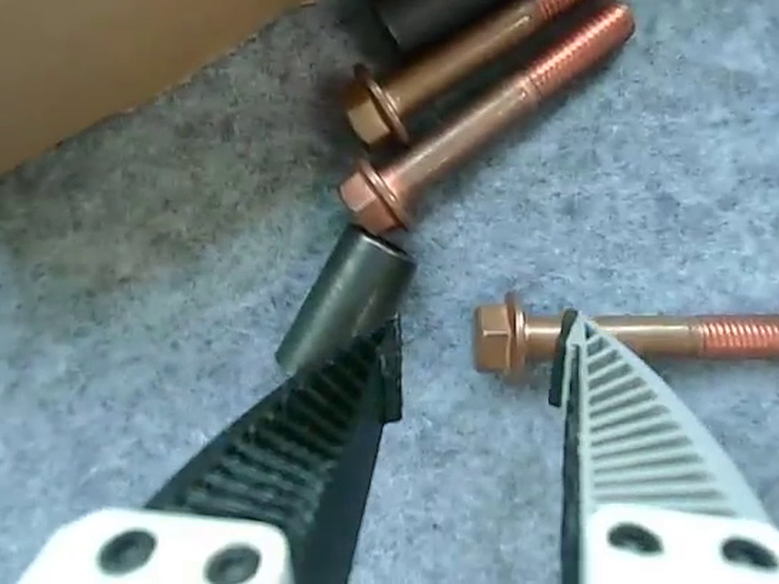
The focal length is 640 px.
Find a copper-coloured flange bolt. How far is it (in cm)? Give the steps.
Pixel: (381, 196)
Edges: (356, 217), (600, 11)
Size in pixels = √((600 - 356)² + (217 - 11)²) = 319 px
Actual size ≈ 6.8 cm
Distance from the camera = focal length · actual size / size in pixels = 640 · 6.8 / 319 = 13.6 cm
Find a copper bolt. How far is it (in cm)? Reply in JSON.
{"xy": [514, 339], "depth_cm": 13.3}
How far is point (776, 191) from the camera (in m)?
0.143
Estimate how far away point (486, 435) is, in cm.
14.7
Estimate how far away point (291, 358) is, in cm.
13.5
